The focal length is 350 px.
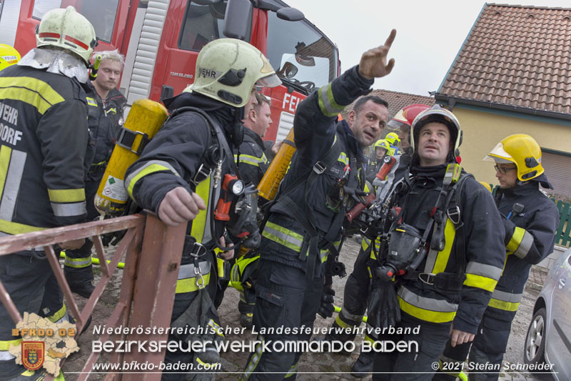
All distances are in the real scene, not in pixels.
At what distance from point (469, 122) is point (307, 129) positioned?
1217 cm

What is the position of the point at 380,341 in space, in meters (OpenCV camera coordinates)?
(0.68, 1.08, 2.54)

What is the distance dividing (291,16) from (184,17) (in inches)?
69.1

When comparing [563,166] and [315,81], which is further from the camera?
[563,166]

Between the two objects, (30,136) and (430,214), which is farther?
(430,214)

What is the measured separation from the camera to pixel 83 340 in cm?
293

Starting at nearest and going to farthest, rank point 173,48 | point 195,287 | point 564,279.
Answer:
1. point 195,287
2. point 564,279
3. point 173,48

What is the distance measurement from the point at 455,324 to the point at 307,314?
1.02 metres

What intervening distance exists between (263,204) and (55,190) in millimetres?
1551

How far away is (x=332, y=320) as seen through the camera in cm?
432

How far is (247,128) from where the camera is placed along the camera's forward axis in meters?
3.45

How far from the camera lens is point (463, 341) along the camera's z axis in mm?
2221

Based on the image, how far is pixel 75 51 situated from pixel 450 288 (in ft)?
8.79

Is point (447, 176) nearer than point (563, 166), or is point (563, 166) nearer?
point (447, 176)

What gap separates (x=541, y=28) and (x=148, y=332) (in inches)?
697

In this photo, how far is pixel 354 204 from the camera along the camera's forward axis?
2744 mm

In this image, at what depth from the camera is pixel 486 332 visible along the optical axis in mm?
3053

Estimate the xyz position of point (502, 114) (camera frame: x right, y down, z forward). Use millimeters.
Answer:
(7319, -2572, 11859)

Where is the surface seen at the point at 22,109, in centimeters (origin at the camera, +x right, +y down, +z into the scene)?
(-136, -42, 182)

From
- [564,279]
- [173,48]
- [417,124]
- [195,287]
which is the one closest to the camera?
[195,287]

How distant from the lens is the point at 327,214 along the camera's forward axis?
102 inches

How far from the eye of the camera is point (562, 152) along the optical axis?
11.2 metres

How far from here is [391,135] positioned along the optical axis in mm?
10164
